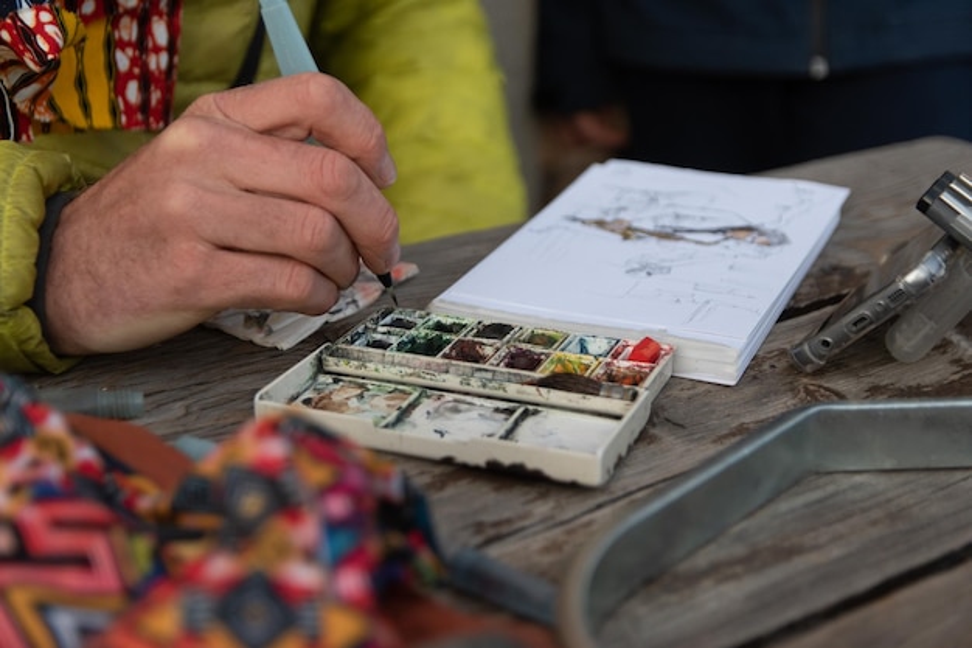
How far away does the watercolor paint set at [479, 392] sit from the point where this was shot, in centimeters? 56.5cm
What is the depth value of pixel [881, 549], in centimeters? 50.6cm
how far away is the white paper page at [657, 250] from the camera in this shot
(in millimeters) 684mm
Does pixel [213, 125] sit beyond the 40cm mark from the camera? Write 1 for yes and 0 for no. 1
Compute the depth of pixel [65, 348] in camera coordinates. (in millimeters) 624mm
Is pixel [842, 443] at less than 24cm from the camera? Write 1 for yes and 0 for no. 0
